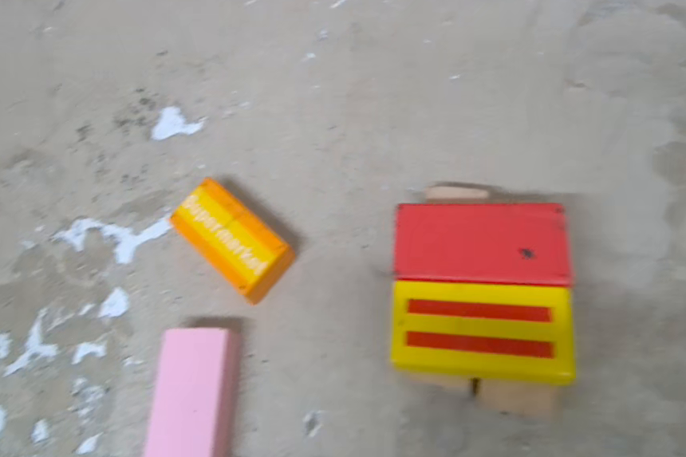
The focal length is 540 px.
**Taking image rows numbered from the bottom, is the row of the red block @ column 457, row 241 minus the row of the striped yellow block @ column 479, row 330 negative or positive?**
positive

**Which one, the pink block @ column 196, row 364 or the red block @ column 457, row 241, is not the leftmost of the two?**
the red block

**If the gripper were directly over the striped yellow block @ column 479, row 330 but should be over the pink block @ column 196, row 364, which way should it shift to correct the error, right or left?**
left

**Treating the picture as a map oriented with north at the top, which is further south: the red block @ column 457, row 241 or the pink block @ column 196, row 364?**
the pink block

